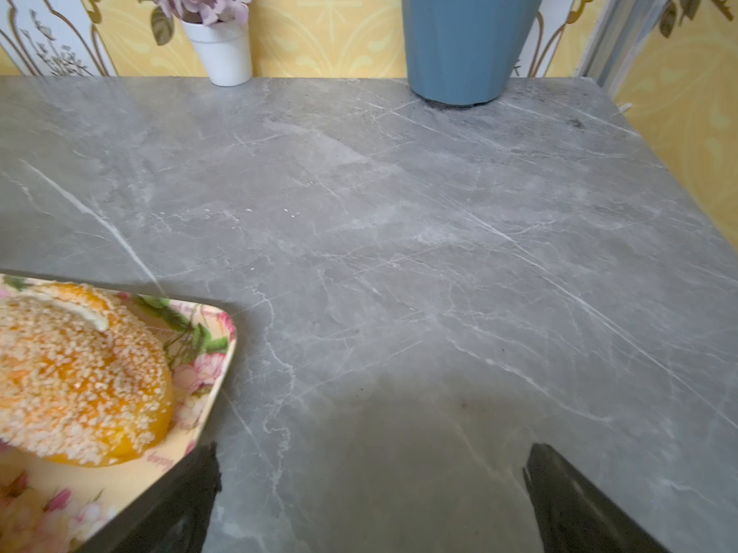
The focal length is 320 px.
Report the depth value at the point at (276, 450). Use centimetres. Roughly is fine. around 15 centimetres
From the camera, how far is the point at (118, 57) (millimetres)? around 422 millimetres
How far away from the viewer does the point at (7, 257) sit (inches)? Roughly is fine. around 9 inches
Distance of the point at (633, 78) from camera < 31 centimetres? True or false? false
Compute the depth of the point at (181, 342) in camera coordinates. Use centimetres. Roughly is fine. around 19 centimetres
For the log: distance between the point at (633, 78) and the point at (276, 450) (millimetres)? around 528 millimetres
